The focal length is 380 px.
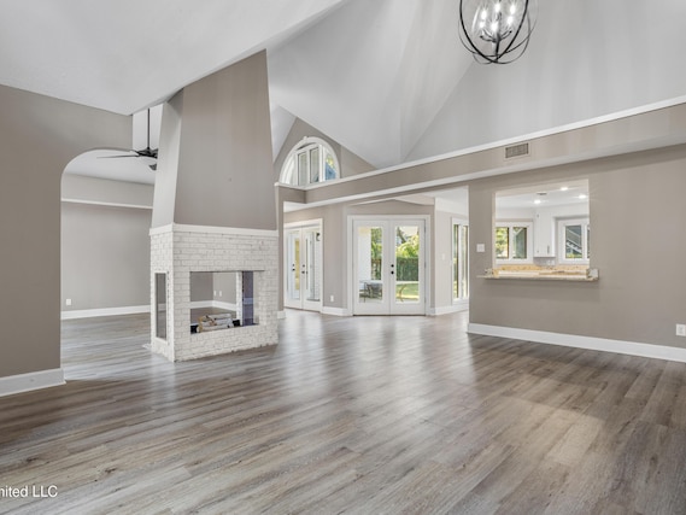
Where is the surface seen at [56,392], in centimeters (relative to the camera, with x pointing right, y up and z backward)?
(-255, -120, -336)

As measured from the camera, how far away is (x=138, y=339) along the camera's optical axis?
5730 mm

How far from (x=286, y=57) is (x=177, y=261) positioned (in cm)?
362

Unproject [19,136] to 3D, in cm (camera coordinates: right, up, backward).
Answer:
(-292, 109, -341)

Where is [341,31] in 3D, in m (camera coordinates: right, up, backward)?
(-0.02, 3.07, -5.21)

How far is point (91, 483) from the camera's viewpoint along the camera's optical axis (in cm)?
196

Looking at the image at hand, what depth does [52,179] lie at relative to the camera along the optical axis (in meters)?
3.60

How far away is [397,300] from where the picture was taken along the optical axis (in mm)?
8118

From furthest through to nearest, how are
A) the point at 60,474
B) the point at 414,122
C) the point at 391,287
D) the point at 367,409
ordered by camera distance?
the point at 391,287 > the point at 414,122 > the point at 367,409 > the point at 60,474

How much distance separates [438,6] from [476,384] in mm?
4838

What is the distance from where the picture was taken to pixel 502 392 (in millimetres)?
3324

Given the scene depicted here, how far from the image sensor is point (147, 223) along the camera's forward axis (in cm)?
949

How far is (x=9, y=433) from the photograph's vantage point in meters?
2.55

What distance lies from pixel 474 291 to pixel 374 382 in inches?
122

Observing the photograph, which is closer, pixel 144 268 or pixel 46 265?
pixel 46 265

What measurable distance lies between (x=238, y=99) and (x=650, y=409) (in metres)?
5.27

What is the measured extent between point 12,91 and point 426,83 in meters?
5.06

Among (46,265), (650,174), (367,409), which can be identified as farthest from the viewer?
(650,174)

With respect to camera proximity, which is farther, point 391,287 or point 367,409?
point 391,287

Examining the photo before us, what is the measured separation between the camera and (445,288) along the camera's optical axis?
27.2 feet

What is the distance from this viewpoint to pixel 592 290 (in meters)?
4.94

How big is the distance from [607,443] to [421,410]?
3.81ft

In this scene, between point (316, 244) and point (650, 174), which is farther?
point (316, 244)
